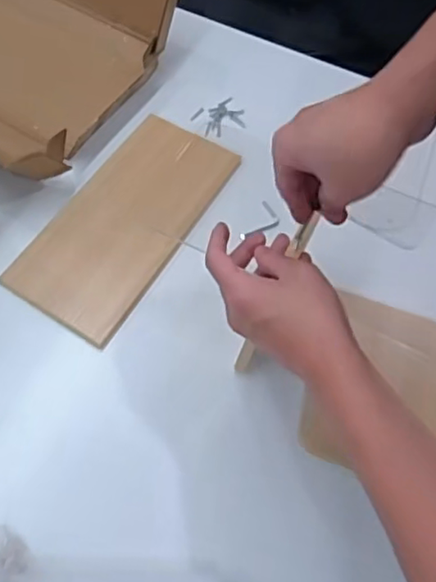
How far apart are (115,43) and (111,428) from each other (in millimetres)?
591

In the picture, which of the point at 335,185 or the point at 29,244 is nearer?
the point at 335,185

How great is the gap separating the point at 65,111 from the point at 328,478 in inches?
25.07

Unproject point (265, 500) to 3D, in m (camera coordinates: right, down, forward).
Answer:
(0.046, 0.219, 0.685)

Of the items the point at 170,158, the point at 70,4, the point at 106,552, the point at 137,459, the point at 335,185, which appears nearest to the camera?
the point at 335,185

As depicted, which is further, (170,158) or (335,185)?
(170,158)

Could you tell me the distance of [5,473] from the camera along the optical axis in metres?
0.626

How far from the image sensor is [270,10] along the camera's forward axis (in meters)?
2.332

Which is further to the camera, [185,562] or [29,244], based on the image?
[29,244]

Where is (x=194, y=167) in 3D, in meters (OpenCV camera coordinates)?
(-0.034, -0.174, 0.825)

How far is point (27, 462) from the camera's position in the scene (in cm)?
63.9

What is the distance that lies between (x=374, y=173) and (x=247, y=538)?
421 millimetres

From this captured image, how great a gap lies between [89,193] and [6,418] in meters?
0.308

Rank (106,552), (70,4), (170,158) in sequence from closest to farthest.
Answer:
(106,552), (170,158), (70,4)

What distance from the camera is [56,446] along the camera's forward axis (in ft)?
2.145

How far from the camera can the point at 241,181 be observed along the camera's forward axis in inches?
32.91

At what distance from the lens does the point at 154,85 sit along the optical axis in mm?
902

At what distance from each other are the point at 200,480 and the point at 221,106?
536 mm

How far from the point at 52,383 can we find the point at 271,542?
0.282 metres

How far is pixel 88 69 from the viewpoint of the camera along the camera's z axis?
3.011 feet

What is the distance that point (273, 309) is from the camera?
0.473 metres

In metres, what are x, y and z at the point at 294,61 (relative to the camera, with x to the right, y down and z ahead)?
(0.122, -0.374, 0.974)

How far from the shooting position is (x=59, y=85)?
3.032 feet
